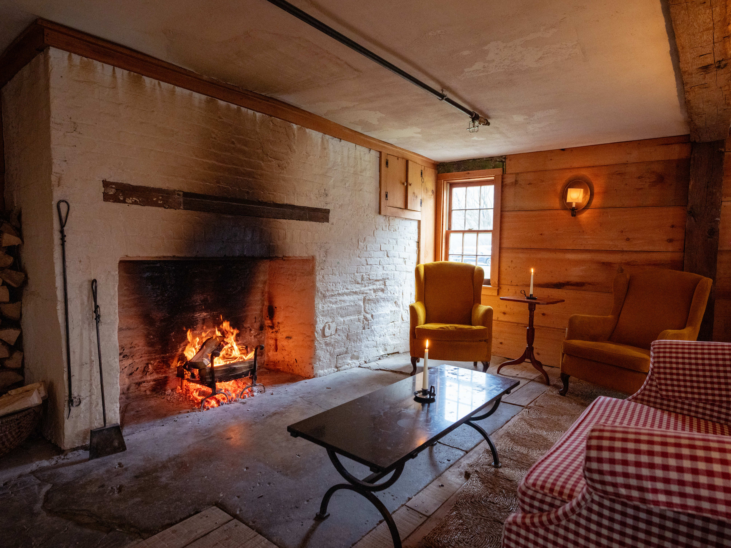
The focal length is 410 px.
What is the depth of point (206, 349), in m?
3.420
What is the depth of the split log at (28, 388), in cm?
247.3
